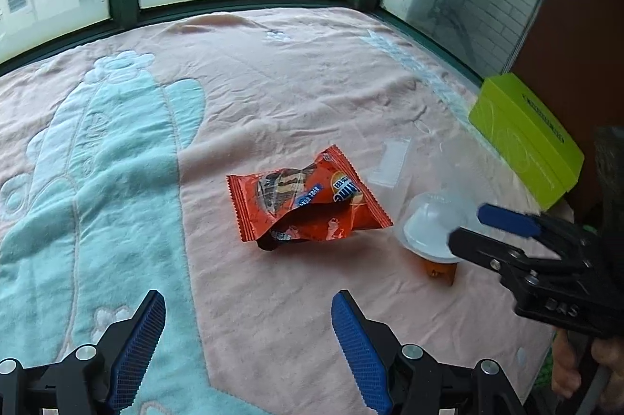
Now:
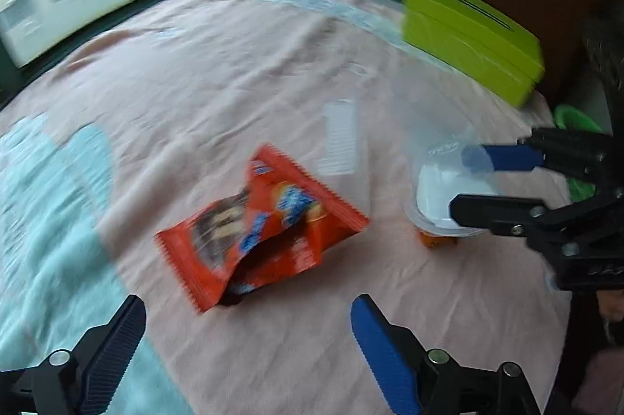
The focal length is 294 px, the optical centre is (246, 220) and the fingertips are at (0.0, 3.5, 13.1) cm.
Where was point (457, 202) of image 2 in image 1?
[455, 233]
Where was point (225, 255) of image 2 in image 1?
[280, 205]
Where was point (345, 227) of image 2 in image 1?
[375, 220]
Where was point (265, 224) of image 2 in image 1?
[319, 192]
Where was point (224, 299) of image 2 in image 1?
[265, 238]
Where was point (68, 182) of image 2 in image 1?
[160, 113]
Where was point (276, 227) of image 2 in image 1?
[327, 197]
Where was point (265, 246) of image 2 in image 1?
[313, 209]
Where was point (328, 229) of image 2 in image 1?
[362, 215]
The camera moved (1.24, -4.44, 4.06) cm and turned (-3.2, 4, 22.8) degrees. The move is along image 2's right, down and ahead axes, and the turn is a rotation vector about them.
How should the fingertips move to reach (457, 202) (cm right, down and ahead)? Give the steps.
Same point in image 1: (455, 233)
Lens distortion: too large to triangulate
Estimated depth ≈ 12.0 cm
Right of the camera ≈ 10.7 cm
Down from the camera ≈ -0.9 cm
Offset = (right, down, depth) - fingertips = (10.7, -0.9, 12.0) - (0.0, 3.5, 13.1) = (10.7, -4.4, -1.1) cm
Between the fingers? no
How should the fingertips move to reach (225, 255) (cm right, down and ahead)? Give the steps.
Same point in image 1: (280, 205)
Lens distortion: small
With the camera's turn undone = (280, 205) rotated by (3.2, -4, -22.8) degrees = (248, 181)
Disparity in y = 181 - 255 = -74 px
Pixels from centre = 181 - 220 = -39 px
Depth = (focal length · move down - pixels from centre · move ahead) / disparity = (294 · (-4.44) - (-39) · 4.06) / (-74) = (-1305.36 - (-158.34)) / (-74) = -1147.02 / (-74) = 15.5 cm
Right of the camera = (x - centre x) · depth / focal length = (225 - 246) · 15.5 / 294 = -1.1 cm
Down from the camera = (y - centre y) · depth / focal length = (255 - 220) · 15.5 / 294 = 1.8 cm
Offset = (right, down, depth) - fingertips = (-1.1, 1.8, 15.5) - (0.0, 3.5, 13.1) = (-1.1, -1.7, 2.4) cm
Between the fingers? no
